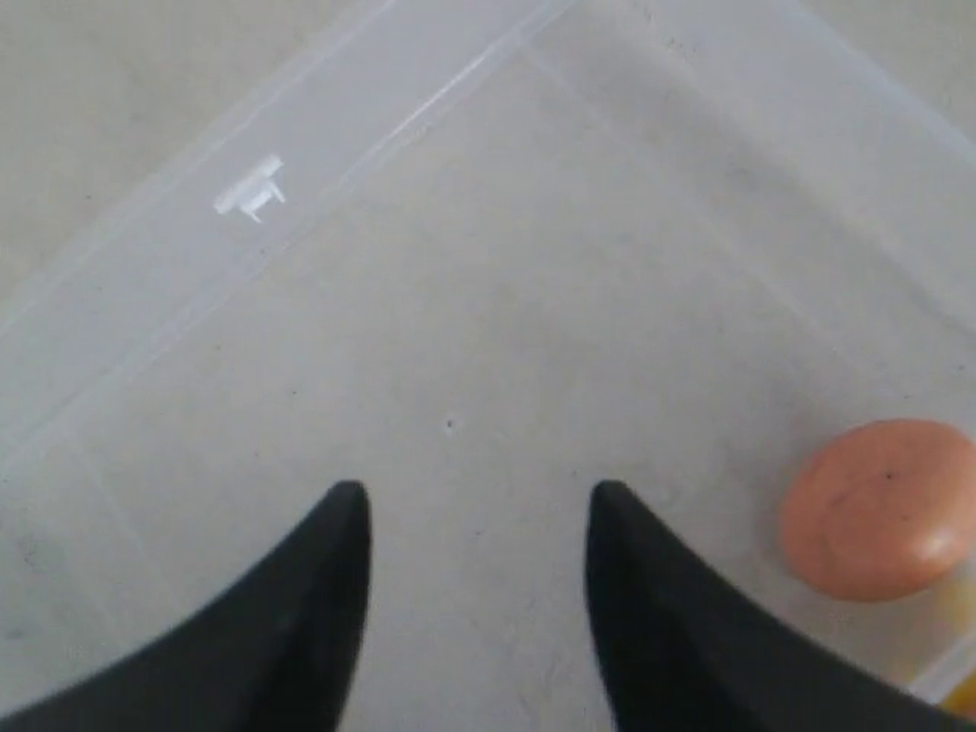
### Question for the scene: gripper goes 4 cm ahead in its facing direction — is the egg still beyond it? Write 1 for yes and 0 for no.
1

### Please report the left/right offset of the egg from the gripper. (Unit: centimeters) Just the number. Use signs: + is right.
+10.1

